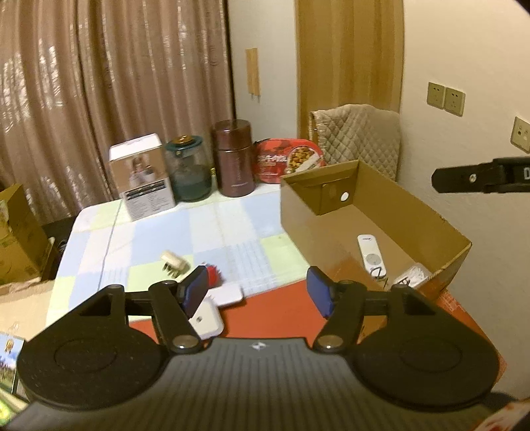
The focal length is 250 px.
Operator: Which of these two is further from the camera: the brown canister located at (236, 158), the white remote located at (371, 256)?
Robot: brown canister
Operator: Quick one: the open cardboard box located at (397, 212) or the white carton located at (141, 176), which is farther out from the camera?
Robot: white carton
Operator: Would you mind estimating how wide the brown canister located at (236, 158) is, in millimeters?
Robot: 106
Operator: For this image, determine the depth of the red food pack located at (288, 158). Use millimeters.
Robot: 688
